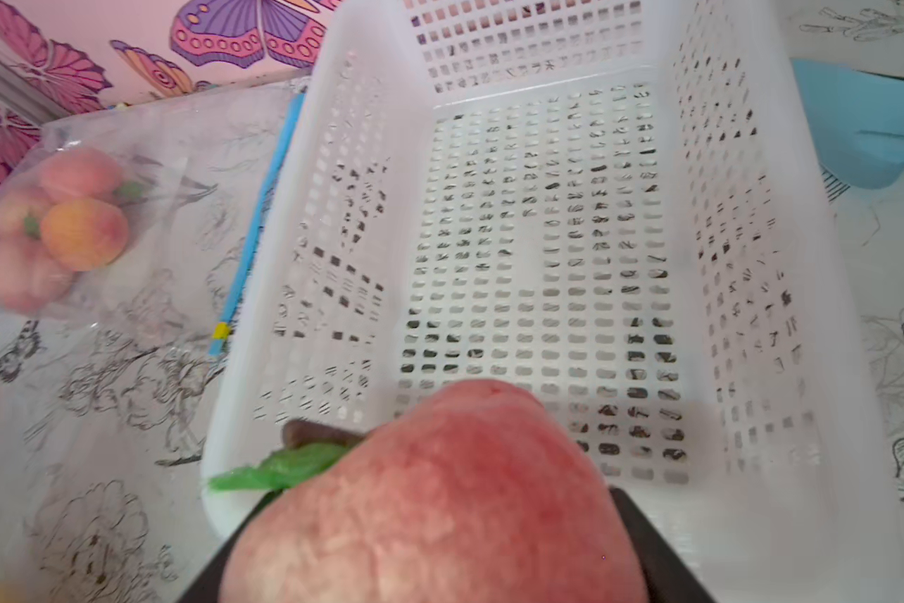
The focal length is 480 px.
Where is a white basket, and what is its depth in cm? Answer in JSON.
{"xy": [510, 18], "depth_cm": 35.2}
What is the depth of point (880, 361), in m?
0.24
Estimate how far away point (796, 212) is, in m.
0.18
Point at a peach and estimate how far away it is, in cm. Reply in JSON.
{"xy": [436, 537], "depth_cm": 5.3}
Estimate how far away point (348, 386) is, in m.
0.31
